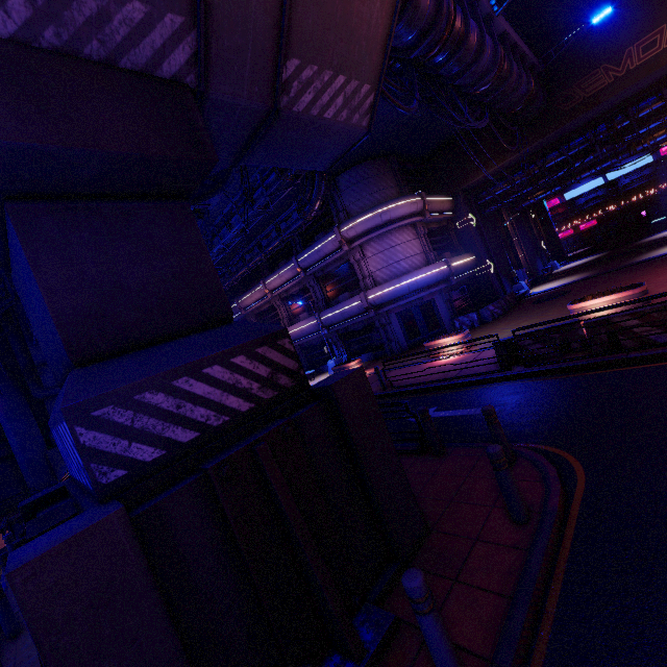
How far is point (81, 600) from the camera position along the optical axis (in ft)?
8.01

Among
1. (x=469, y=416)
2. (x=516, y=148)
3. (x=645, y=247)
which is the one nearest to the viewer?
(x=469, y=416)

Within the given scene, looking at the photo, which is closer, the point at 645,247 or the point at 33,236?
the point at 33,236

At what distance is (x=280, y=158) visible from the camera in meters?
7.64

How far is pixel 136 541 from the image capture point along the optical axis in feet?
8.96

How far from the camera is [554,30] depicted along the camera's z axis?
1905 centimetres

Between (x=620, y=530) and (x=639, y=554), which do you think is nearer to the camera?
(x=639, y=554)

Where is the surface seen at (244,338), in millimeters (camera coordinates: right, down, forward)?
(-1197, 63, 4480)

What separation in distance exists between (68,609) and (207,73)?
636 cm

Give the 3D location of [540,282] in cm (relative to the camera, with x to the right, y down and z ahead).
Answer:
(1867, -456, 3009)

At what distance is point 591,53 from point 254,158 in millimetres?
22395

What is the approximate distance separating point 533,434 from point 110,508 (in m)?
7.29

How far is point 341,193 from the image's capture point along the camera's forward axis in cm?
2208

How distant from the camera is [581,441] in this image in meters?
6.05

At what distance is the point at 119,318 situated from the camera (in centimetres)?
388

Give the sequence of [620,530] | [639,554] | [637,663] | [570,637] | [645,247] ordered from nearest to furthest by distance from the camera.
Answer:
[637,663], [570,637], [639,554], [620,530], [645,247]

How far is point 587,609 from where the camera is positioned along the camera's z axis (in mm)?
3381

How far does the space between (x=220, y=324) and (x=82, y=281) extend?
1618 mm

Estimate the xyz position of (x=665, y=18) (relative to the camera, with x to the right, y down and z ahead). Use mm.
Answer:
(16112, -15302, 16188)

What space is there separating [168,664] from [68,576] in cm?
110

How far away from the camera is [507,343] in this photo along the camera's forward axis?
11.0m

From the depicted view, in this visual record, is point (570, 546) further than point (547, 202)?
No

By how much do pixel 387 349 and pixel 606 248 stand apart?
3248 centimetres
